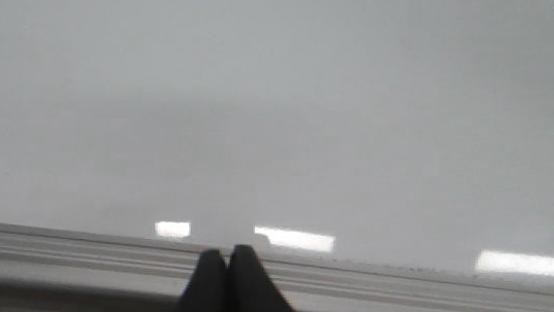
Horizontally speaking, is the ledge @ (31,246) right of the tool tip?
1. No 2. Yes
1. No
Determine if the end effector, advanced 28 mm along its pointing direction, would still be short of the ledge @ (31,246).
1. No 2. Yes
2. Yes
